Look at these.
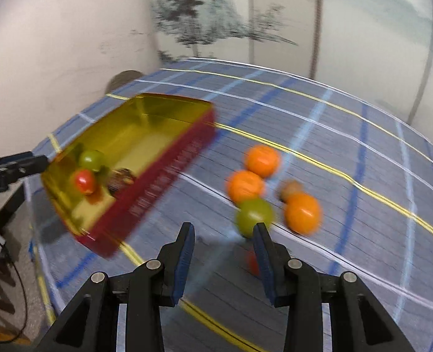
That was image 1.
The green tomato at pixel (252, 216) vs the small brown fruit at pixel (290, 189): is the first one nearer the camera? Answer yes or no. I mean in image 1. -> yes
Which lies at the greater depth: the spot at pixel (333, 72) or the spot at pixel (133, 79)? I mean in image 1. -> I think the spot at pixel (133, 79).
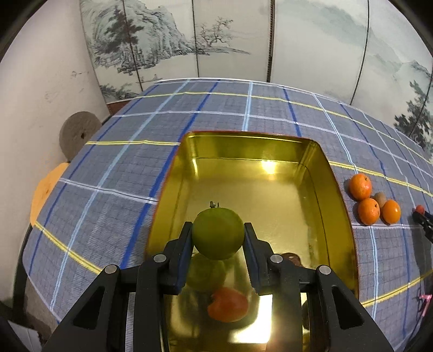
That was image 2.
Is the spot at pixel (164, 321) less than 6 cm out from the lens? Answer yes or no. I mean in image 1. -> no
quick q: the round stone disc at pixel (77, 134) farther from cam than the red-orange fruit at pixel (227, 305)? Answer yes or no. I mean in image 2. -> yes
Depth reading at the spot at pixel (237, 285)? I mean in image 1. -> Around 14.3 cm.
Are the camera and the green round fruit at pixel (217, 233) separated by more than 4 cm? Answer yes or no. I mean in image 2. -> yes
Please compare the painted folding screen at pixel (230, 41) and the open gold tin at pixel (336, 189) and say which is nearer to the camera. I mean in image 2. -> The open gold tin is nearer the lens.
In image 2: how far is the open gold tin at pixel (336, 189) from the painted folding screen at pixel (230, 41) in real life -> About 91.7 cm apart.
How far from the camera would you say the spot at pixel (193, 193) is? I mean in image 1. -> It's 21.3 cm away.
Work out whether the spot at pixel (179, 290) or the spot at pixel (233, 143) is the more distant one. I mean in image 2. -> The spot at pixel (233, 143) is farther.
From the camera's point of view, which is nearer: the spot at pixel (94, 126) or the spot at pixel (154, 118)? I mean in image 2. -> The spot at pixel (154, 118) is the nearer one.
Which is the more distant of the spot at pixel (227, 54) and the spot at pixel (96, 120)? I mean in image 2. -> The spot at pixel (96, 120) is further.
